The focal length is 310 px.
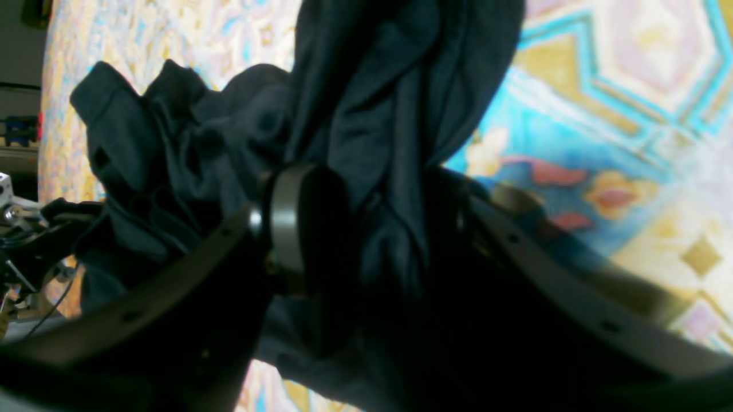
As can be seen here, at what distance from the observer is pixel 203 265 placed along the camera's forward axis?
0.225 feet

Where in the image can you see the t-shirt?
(366, 86)

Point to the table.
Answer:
(601,86)

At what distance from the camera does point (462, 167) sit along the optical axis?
0.101m
